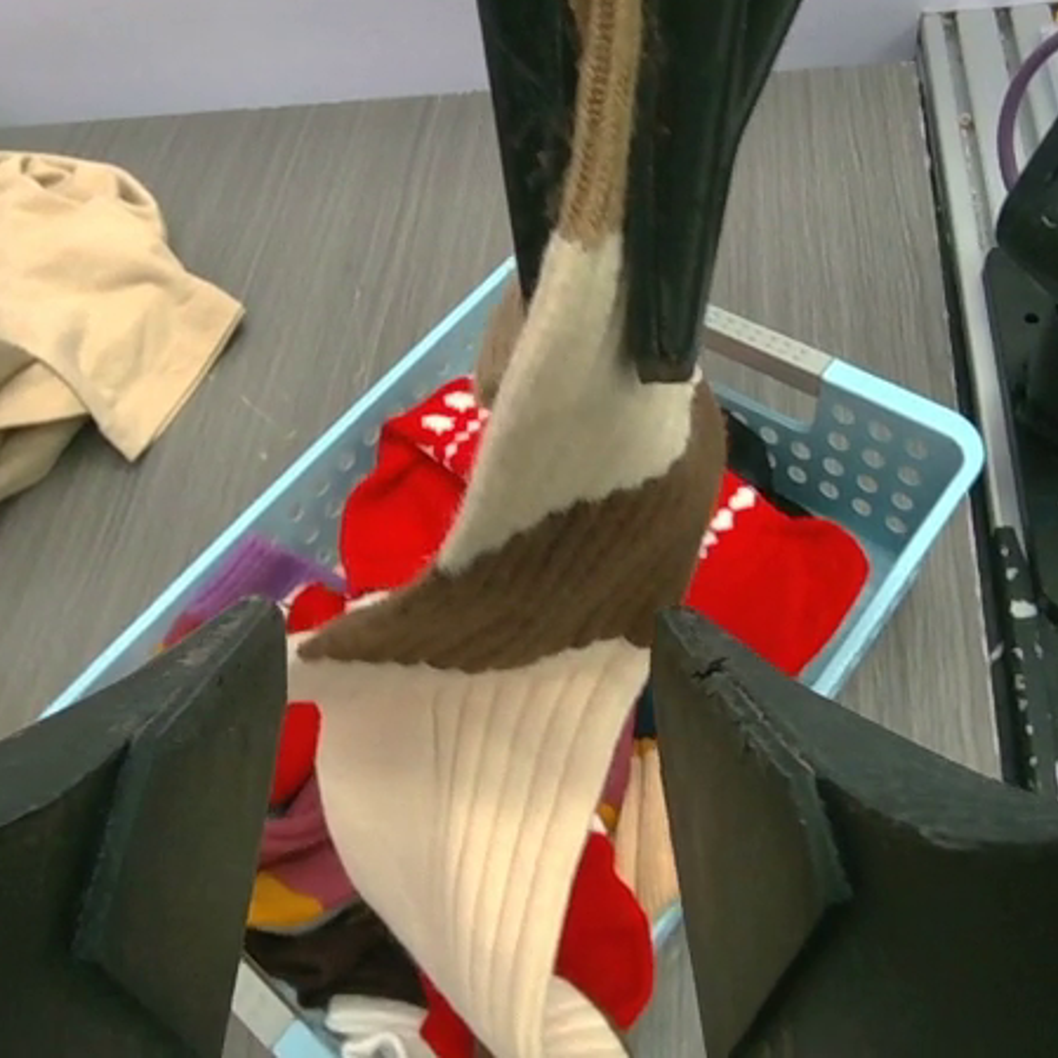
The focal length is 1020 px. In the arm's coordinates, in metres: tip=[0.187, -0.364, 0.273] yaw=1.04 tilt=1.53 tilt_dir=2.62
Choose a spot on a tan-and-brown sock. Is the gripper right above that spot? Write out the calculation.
Tan-and-brown sock: at (472, 679)
Going straight down, the gripper lands at: (465, 620)
Gap right in the image ≈ -0.005 m
Gap up in the image ≈ 0.003 m
Image right, in the arm's axes = (cos(yaw), sin(yaw)) = (cos(1.04), sin(1.04)) = (0.506, 0.862)
Image up, in the arm's axes = (-sin(yaw), cos(yaw)) = (-0.862, 0.506)
Move = gap right · image right + gap up · image up = -0.005 · (0.506, 0.862) + 0.003 · (-0.862, 0.506) = (-0.005, -0.003) m
New position = tip + move = (0.187, -0.364) + (-0.005, -0.003) = (0.182, -0.367) m
Distance to move = √((-0.005)² + (-0.003)²) = 0.006 m
Lined up (within 0.02 m)? 0.006 < 0.02, so yes
